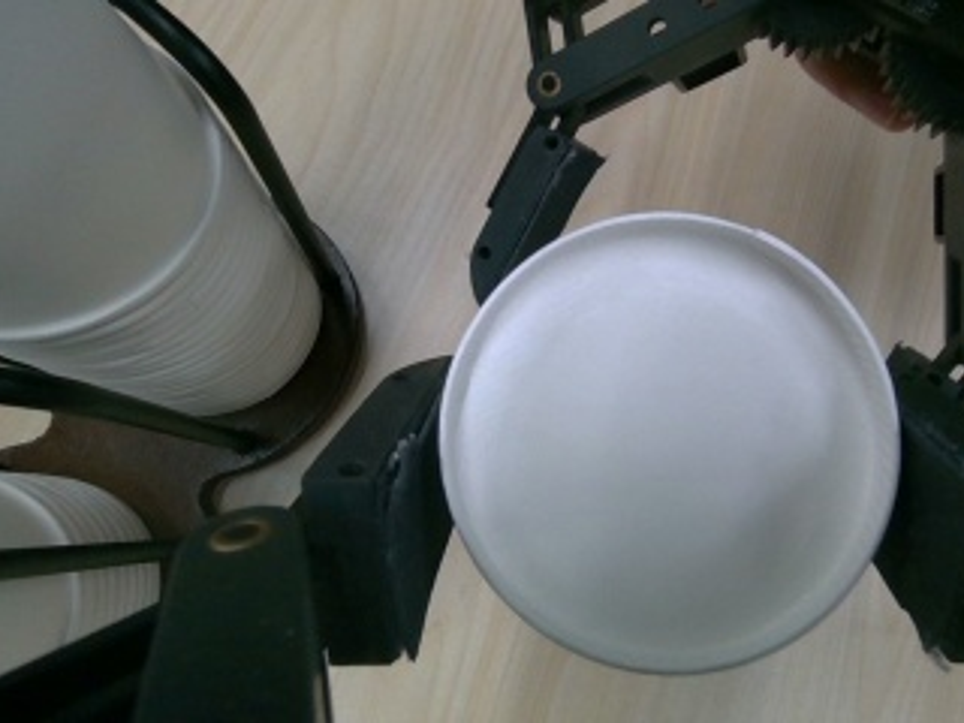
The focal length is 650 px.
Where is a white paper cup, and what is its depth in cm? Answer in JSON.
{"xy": [670, 429], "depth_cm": 8.5}
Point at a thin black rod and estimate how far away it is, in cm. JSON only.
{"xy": [13, 387], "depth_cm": 11.5}
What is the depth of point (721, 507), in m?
0.084
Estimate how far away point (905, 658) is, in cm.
25.2
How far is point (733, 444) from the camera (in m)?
0.085
